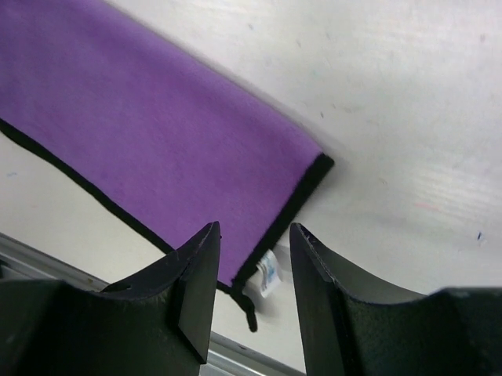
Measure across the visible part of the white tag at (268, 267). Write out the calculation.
Physical size ≈ 2.8 cm
Opposite edges: (266, 252), (271, 291)
Size in the image = √((271 − 266)² + (291 − 252)²) = 39 px
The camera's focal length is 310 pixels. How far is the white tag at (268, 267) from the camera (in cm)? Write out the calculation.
Distance = focal length × physical size ÷ size in the image = 310 × 2.8 ÷ 39 = 22.3 cm
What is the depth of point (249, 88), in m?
0.19
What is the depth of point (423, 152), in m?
0.17
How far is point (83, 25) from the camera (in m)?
0.21
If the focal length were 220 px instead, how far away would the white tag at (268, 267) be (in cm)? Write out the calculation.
Distance = focal length × physical size ÷ size in the image = 220 × 2.8 ÷ 39 = 15.8 cm
